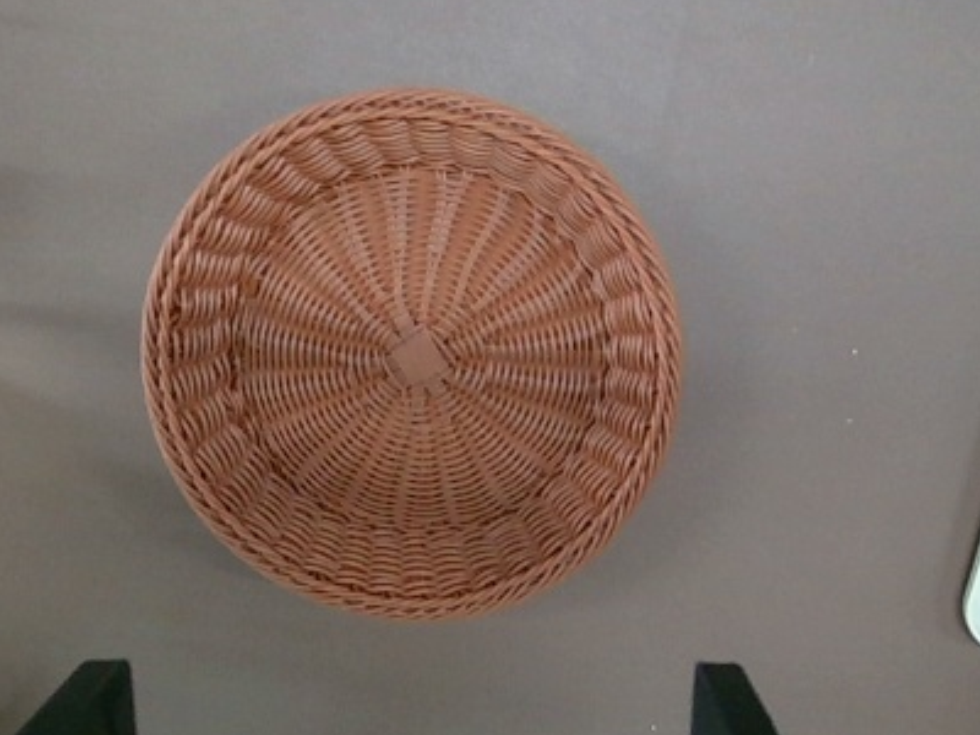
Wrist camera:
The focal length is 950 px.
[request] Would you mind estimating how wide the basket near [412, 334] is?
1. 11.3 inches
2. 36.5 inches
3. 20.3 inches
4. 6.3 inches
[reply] 1
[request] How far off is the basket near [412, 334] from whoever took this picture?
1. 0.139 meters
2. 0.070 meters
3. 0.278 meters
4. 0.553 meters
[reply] 4
